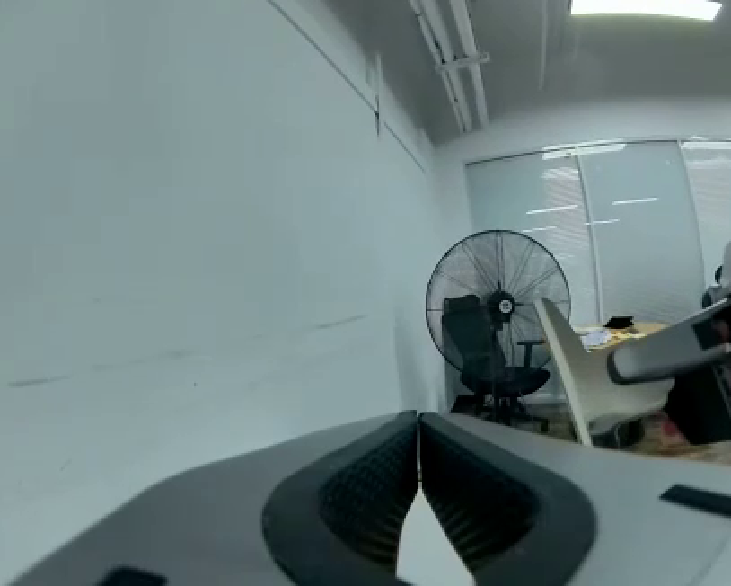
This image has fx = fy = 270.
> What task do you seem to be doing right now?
No clear task is under way, as my gripper's jaws are closed with nothing obvious held between them.
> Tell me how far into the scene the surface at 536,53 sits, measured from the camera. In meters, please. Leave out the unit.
1.79
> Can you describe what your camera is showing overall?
The view is of an indoor room that looks like an office, with a plain pale wall filling the left side and glass panels at the back. A round black fan stands near the corner with a black office chair by it, and a pale chair and a desk are to the right. My gripper's dark fingertips are in the foreground.
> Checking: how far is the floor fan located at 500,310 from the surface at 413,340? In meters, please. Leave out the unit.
0.55
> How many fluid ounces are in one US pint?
There are 16 US fluid ounces in one US pint.
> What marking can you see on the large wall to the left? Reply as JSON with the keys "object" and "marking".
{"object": "wall", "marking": "faint dark scuff streaks"}
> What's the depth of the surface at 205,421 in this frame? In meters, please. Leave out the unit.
0.51
